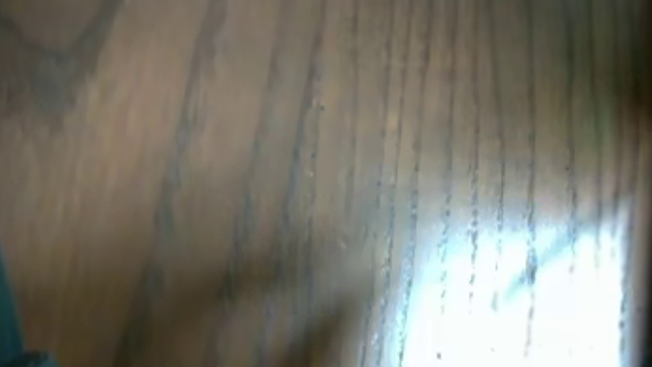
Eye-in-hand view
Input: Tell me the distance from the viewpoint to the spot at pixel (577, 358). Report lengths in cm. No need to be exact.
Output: That's 16 cm.
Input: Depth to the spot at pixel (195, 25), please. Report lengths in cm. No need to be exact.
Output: 15 cm, roughly.
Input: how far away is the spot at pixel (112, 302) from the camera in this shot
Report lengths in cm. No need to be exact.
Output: Around 15 cm.
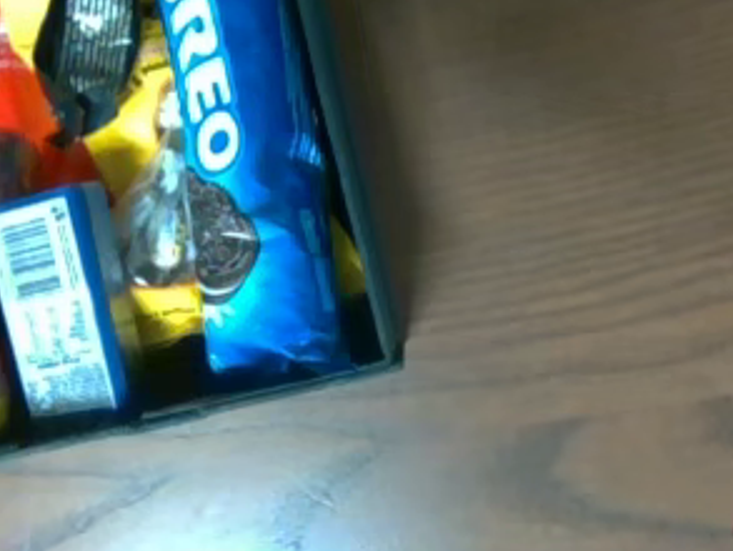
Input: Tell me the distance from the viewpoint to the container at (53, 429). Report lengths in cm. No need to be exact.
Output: That's 26 cm.
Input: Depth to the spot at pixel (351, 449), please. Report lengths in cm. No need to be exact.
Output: 32 cm, roughly.
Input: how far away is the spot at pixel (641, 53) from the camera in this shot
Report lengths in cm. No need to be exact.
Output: Around 31 cm.
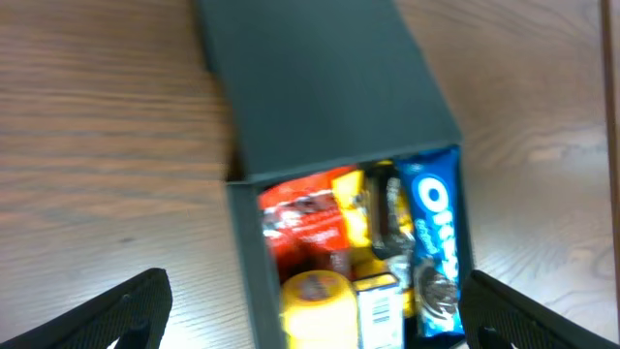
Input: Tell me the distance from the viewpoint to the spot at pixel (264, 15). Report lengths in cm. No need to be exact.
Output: That's 24 cm.
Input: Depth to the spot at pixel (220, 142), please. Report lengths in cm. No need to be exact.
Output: 26 cm, roughly.
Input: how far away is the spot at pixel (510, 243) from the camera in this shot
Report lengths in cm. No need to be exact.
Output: Around 45 cm.
